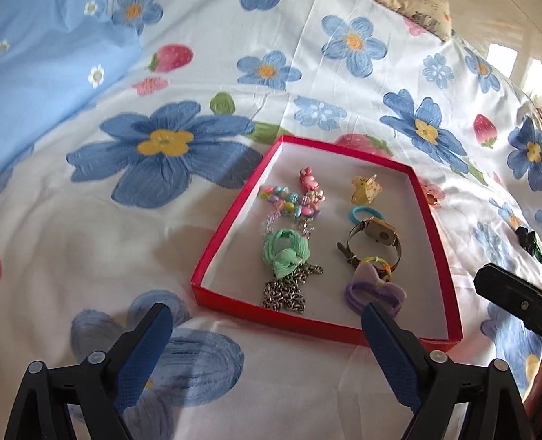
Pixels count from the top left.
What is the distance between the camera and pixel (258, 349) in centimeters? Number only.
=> 13.7
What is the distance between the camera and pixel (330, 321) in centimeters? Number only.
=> 18.2
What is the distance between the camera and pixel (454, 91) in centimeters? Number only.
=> 52.1
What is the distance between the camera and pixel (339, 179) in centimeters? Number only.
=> 33.7
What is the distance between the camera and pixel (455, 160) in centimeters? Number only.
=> 49.9
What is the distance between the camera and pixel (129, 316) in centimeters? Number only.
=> 15.2
